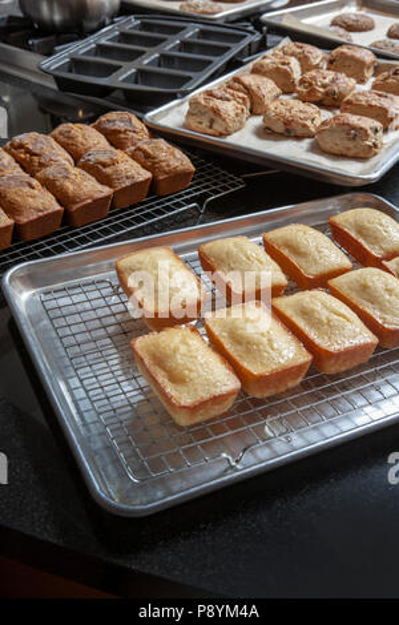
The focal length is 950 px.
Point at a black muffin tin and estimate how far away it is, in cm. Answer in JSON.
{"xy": [148, 59], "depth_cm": 128.9}
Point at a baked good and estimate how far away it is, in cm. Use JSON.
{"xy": [258, 349], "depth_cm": 81.8}
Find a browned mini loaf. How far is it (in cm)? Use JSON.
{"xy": [76, 193], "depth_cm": 99.6}
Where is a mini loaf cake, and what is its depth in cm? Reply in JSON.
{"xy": [186, 374], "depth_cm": 79.2}
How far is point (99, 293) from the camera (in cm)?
90.6
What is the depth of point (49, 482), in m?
0.76
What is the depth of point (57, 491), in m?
0.75
